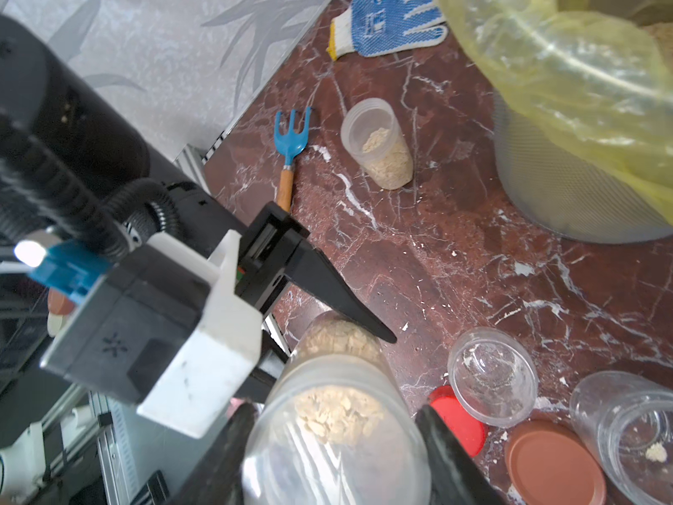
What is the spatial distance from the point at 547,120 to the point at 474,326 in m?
0.28

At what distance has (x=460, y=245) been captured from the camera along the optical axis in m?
0.38

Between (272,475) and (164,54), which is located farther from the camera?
(164,54)

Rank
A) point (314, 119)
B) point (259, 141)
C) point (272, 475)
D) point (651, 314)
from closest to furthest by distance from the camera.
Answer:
point (272, 475) → point (651, 314) → point (314, 119) → point (259, 141)

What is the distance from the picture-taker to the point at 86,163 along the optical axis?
4.46 inches

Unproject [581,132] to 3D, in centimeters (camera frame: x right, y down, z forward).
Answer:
(10.0, -4.6, 11.8)

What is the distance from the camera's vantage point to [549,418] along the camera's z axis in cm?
31.6

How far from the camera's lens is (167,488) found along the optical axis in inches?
21.67

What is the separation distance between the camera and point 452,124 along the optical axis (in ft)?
1.33

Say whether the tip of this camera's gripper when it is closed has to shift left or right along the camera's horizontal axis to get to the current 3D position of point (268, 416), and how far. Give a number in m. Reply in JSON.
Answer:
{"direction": "left", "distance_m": 0.018}

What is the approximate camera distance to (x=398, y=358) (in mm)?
393

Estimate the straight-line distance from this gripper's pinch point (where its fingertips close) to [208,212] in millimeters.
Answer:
131

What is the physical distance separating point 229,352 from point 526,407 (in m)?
0.25

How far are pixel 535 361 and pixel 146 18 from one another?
2.461 feet

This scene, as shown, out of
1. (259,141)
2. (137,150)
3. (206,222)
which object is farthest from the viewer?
(259,141)

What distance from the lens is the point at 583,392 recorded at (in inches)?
11.00

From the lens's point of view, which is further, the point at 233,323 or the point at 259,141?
the point at 259,141

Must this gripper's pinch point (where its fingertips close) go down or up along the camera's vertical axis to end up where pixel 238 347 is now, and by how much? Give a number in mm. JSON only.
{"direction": "up", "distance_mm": 26}

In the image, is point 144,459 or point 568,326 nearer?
point 568,326

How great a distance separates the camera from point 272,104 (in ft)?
1.86

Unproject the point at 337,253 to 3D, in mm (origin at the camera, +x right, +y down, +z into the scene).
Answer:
(1, 1, 458)

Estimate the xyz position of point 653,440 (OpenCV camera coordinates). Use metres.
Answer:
(0.305, 0.169, 0.277)

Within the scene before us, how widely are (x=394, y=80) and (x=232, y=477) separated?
506 millimetres

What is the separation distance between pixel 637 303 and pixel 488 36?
32.8 cm

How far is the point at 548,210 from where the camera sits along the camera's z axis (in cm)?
28.0

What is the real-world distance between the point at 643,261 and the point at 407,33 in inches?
16.38

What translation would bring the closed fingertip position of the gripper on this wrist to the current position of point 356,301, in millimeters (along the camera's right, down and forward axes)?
(12, -25, 65)
